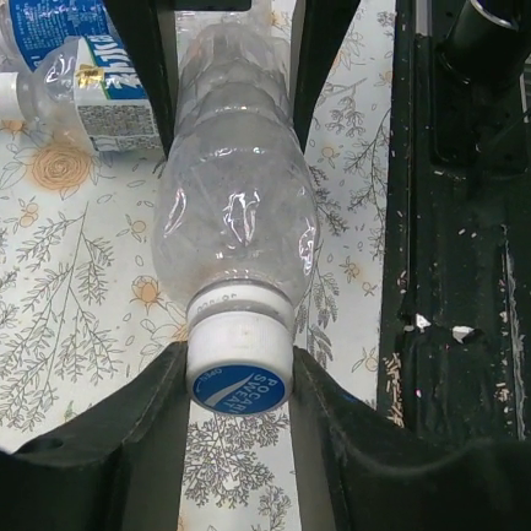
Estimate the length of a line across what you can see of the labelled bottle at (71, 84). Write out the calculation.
Physical span ≈ 6.6 cm
Opposite edges: (68, 40), (77, 146)
Span in the image = sqrt((77 - 68)^2 + (146 - 40)^2) = 106 px
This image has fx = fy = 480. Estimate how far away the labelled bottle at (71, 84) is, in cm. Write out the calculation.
Distance = focal length * physical span / span in the image = 480 * 6.6 / 106 = 29.9 cm
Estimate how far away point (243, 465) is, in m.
0.276
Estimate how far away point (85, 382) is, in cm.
29.0
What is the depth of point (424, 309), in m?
0.319
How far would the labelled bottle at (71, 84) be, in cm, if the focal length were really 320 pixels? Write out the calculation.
Distance = focal length * physical span / span in the image = 320 * 6.6 / 106 = 19.9 cm
